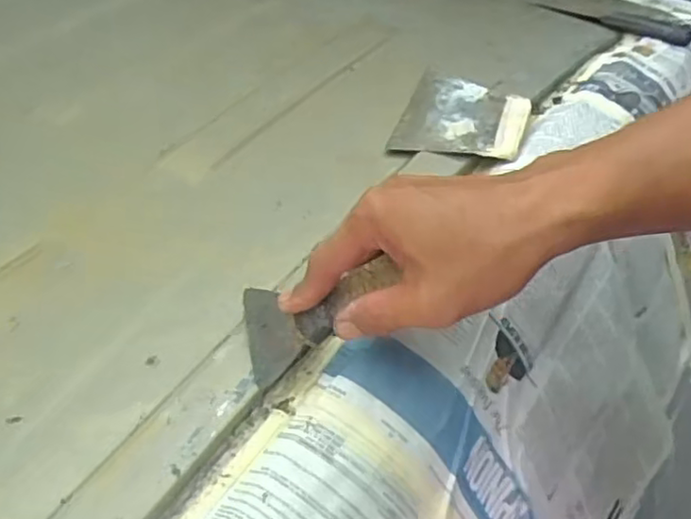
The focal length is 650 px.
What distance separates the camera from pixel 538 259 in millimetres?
306

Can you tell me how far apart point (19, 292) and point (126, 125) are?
17.9cm

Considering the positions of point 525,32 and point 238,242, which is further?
point 525,32

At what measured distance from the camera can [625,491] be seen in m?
0.509

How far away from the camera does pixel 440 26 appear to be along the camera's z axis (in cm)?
70.1

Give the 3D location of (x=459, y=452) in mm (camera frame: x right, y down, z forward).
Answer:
(64, 109, 370)

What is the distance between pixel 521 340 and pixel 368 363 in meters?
0.108

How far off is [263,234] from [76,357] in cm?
14.7

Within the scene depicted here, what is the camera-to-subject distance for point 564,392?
0.443 m

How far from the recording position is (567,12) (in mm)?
773

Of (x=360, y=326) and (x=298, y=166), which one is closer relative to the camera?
(x=360, y=326)

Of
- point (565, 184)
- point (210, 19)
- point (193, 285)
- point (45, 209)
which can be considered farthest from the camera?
point (210, 19)

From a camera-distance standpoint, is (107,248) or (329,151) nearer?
(107,248)

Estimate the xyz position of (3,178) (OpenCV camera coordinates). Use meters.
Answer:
(-0.272, -0.064, 0.523)

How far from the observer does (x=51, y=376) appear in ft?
1.243

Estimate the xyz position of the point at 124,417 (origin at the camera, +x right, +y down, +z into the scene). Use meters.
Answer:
(-0.121, 0.086, 0.359)

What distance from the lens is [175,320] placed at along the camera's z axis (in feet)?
1.350

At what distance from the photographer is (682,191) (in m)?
0.295

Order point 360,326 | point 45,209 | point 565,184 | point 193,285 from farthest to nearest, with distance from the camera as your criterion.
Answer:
point 45,209, point 193,285, point 360,326, point 565,184

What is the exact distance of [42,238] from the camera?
0.462 metres

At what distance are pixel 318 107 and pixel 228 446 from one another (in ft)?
1.008

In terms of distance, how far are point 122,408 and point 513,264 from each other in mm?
225

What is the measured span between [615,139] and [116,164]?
36.4 centimetres
